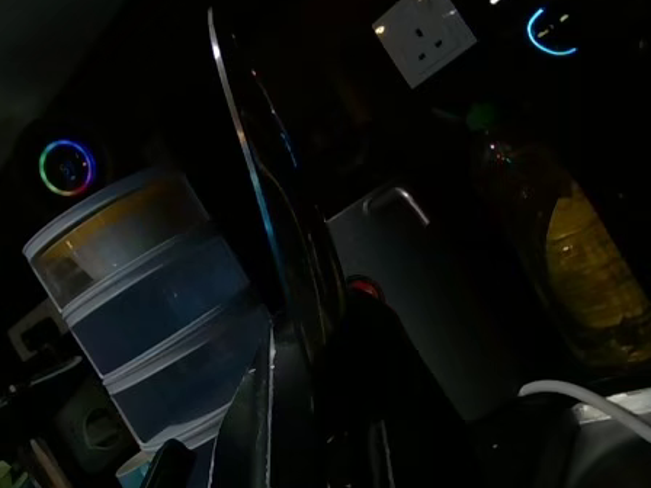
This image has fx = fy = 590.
checking depth order, the spot at pixel 144,423 or the spot at pixel 567,427 nearer the camera?
the spot at pixel 567,427
Looking at this photo, what's the depth of the spot at pixel 301,340?
approximately 8.0cm
How far from the camera would you say the spot at pixel 29,86 is?
approximately 79.3cm
